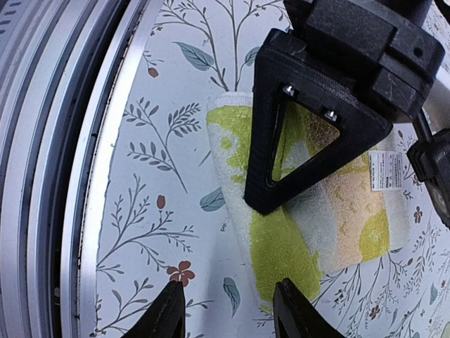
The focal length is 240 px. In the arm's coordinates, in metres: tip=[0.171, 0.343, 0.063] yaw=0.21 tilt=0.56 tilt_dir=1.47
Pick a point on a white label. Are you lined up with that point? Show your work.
White label: pixel (387, 163)
Where the gripper would land: (212, 255)
Offset right in the picture ≈ 0.135 m
Offset up in the picture ≈ 0.059 m
Picture right, in the arm's axes = (cos(yaw), sin(yaw)) = (cos(0.21), sin(0.21)) = (0.978, 0.208)
Picture up, in the arm's axes = (-sin(yaw), cos(yaw)) = (-0.208, 0.978)
Move = offset right * picture right + offset up * picture up = 0.135 * (0.978, 0.208) + 0.059 * (-0.208, 0.978) = (0.120, 0.086) m
Goal = tip + move = (0.171, 0.343) + (0.120, 0.086) = (0.291, 0.429) m
Distance to move = sqrt(0.120^2 + 0.086^2) = 0.148 m
Lined up (within 0.02 m)? 0.148 >= 0.02, so no
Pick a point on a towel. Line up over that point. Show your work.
Towel: pixel (339, 224)
Where the gripper would land: (212, 255)
Offset right in the picture ≈ 0.089 m
Offset up in the picture ≈ 0.016 m
Picture right, in the arm's axes = (cos(yaw), sin(yaw)) = (cos(0.21), sin(0.21)) = (0.978, 0.208)
Picture up, in the arm's axes = (-sin(yaw), cos(yaw)) = (-0.208, 0.978)
Move = offset right * picture right + offset up * picture up = 0.089 * (0.978, 0.208) + 0.016 * (-0.208, 0.978) = (0.084, 0.034) m
Goal = tip + move = (0.171, 0.343) + (0.084, 0.034) = (0.255, 0.377) m
Distance to move = sqrt(0.084^2 + 0.034^2) = 0.091 m
Lined up to begin with (within 0.02 m)? 0.091 >= 0.02, so no
